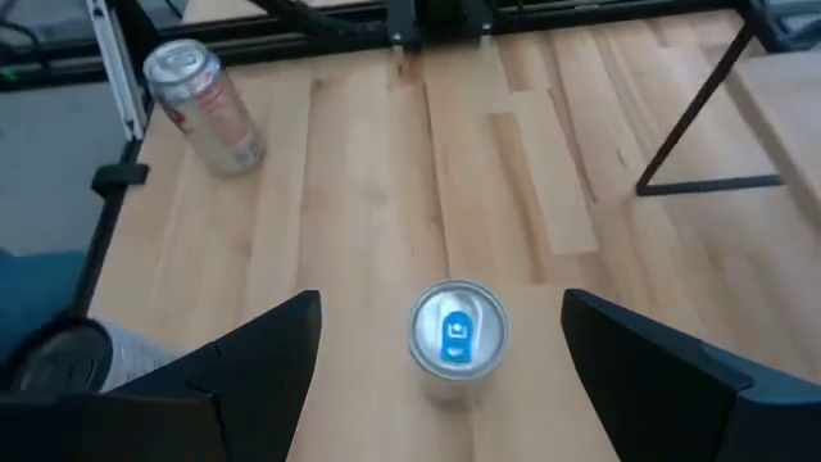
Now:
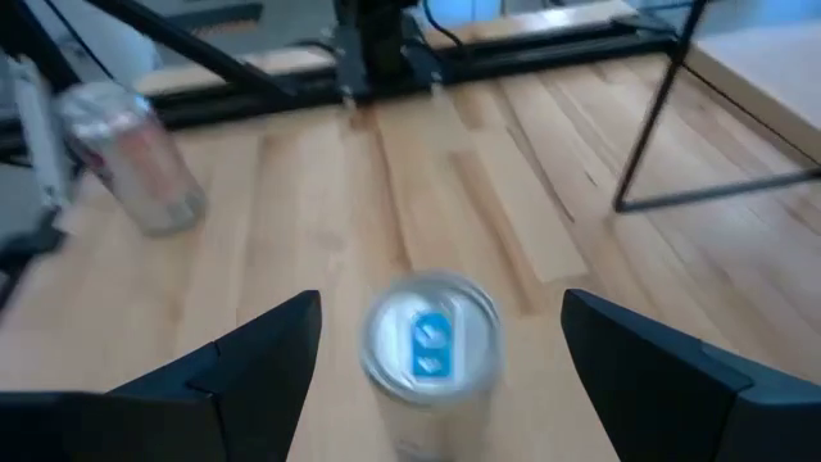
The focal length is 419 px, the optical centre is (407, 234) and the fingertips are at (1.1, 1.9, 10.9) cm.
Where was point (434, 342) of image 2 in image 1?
[459, 335]
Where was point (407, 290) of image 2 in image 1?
[442, 290]
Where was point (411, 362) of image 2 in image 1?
[441, 347]
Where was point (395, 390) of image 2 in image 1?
[428, 366]
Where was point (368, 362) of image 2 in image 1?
[411, 343]
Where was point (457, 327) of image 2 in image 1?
[476, 325]
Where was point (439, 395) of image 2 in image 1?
[459, 374]
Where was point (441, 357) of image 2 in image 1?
[463, 347]
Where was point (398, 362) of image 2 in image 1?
[431, 346]
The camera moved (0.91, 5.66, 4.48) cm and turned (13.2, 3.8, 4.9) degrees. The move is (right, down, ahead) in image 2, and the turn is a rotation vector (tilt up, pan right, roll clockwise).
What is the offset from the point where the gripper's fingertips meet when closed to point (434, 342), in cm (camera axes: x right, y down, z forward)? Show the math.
Match in image 1: (459, 335)
Lens distortion: small
With the camera's turn undone = (459, 335) rotated by (-13.2, -3.8, -4.9) degrees = (448, 440)
Parallax in y = 440 - 342 = 98 px
Pixels from centre = 440 - 234 = 206 px
Depth = (focal length * move down - pixels from centre * move ahead) / parallax = (419 * 5.66 - 206 * 4.48) / 98 = (2371.54 - 922.88) / 98 = 1448.66 / 98 = 14.8 cm
Right of the camera = (x - centre x) * depth / focal length = (434 - 407) * 14.8 / 419 = 1.0 cm
Down from the camera = (y - centre y) * depth / focal length = (342 - 234) * 14.8 / 419 = 3.8 cm
Offset = (right, down, depth) - fingertips = (1.0, 3.8, 14.8) - (1.1, 1.9, 10.9) = (-0.1, 1.9, 3.9) cm
Between the fingers? no
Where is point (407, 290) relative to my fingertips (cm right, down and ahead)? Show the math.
Match in image 1: (442, 290)
Lens distortion: small
With the camera's turn undone = (442, 290) rotated by (-13.2, -3.8, -4.9) degrees = (424, 390)
Parallax in y = 390 - 290 = 100 px
Pixels from centre = 390 - 234 = 156 px
Depth = (focal length * move down - pixels from centre * move ahead) / parallax = (419 * 5.66 - 156 * 4.48) / 100 = (2371.54 - 698.88) / 100 = 1672.66 / 100 = 16.7 cm
Right of the camera = (x - centre x) * depth / focal length = (407 - 407) * 16.7 / 419 = 0.0 cm
Down from the camera = (y - centre y) * depth / focal length = (290 - 234) * 16.7 / 419 = 2.2 cm
Offset = (right, down, depth) - fingertips = (0.0, 2.2, 16.7) - (1.1, 1.9, 10.9) = (-1.1, 0.3, 5.8) cm
Between the fingers? no
